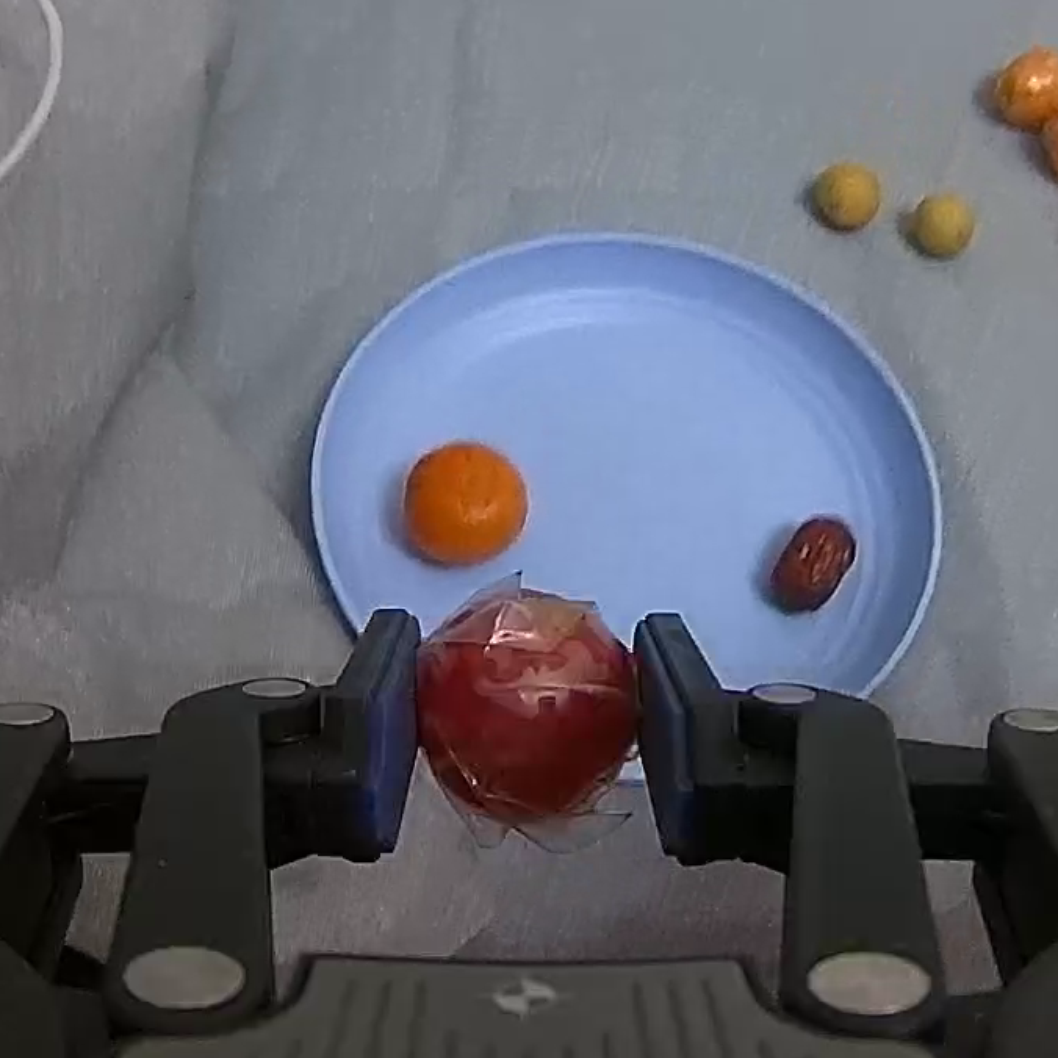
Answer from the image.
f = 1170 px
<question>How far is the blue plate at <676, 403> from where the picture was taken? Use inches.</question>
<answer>15.6</answer>
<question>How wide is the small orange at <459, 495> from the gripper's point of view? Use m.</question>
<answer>0.037</answer>
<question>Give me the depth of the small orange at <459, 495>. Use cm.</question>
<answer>34.3</answer>
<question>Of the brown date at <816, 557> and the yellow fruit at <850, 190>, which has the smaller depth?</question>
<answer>brown date</answer>
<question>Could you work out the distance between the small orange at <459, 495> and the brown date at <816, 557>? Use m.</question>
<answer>0.111</answer>
